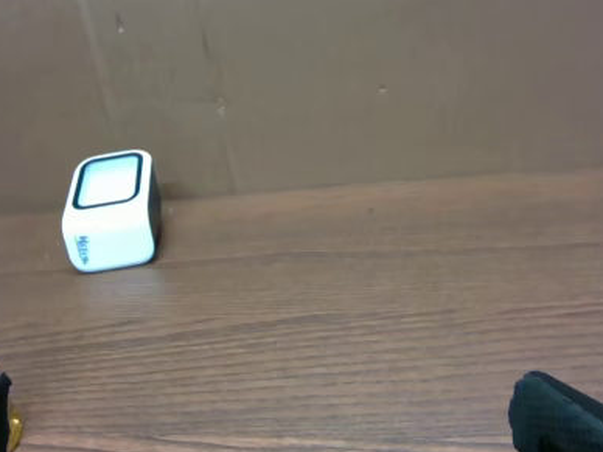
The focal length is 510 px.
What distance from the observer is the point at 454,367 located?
346mm

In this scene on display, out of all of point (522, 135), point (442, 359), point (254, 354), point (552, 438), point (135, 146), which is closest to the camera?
point (552, 438)

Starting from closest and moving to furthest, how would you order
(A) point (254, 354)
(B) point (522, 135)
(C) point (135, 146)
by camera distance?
(A) point (254, 354)
(B) point (522, 135)
(C) point (135, 146)

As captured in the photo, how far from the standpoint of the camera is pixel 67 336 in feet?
1.386

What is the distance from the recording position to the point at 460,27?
53.8 cm

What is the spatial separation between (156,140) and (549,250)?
45.8cm

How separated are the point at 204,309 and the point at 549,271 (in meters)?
0.291

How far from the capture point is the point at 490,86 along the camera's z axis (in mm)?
563

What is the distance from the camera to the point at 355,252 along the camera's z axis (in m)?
0.490

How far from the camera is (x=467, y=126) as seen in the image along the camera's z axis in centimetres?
58.6

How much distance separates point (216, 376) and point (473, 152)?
1.319ft

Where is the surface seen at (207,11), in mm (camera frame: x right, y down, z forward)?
(-106, -241, 553)

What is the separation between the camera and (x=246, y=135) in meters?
0.616

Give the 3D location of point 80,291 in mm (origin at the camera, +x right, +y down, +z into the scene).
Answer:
(-219, 65, 487)

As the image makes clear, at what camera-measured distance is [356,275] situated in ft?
1.491

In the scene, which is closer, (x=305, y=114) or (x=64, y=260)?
(x=64, y=260)

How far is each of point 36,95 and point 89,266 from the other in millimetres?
263

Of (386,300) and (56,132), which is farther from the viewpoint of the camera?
(56,132)

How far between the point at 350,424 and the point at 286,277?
0.176m

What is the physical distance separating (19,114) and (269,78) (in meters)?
0.336

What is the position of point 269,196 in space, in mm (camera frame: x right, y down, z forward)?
(-41, -37, 632)

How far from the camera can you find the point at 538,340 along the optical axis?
1.180 ft

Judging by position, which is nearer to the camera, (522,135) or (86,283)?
(86,283)
